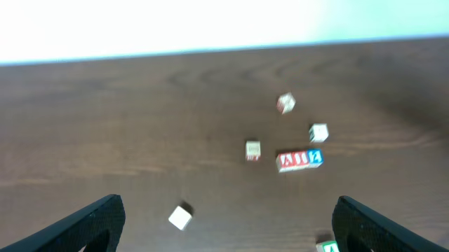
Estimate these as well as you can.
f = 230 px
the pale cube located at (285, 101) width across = 0.045 m
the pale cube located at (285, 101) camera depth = 0.545 m
